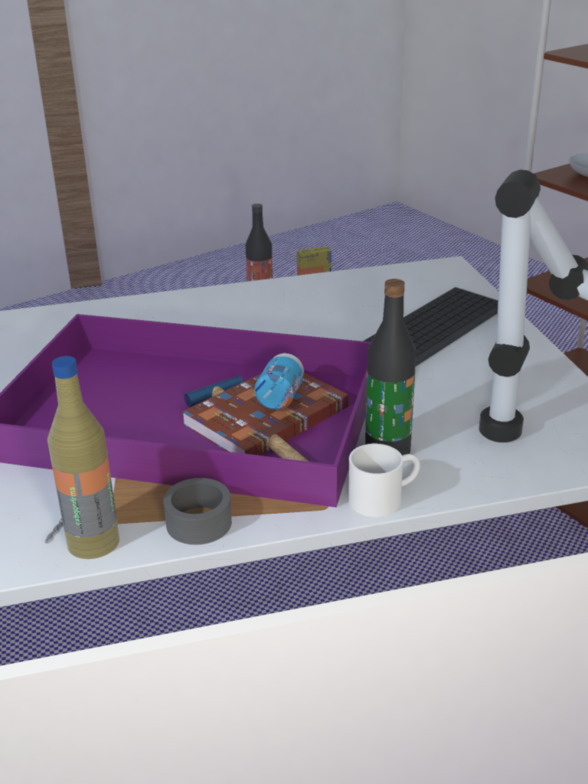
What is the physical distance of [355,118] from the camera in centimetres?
434.8

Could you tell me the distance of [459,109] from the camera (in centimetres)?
415.7

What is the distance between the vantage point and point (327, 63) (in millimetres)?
4133

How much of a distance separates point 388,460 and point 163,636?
20.65 inches

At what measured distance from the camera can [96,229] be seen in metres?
3.83

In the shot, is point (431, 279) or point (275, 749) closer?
point (275, 749)

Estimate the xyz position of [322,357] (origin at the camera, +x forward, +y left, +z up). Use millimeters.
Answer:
(1759, -54, 64)

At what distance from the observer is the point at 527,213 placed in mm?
1383

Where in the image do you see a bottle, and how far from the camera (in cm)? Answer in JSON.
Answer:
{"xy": [390, 376], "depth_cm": 144.5}

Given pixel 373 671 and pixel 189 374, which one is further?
pixel 189 374

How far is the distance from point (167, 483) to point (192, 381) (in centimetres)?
31.7

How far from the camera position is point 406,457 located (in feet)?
4.66

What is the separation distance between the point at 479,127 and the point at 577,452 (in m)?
2.86

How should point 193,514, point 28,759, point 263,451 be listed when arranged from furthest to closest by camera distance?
point 263,451, point 193,514, point 28,759

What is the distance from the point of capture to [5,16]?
3286 mm

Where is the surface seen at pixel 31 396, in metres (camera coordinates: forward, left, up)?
(1.686, 0.473, -0.009)

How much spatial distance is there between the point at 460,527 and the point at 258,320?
92.0cm

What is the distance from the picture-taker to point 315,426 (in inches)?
63.58
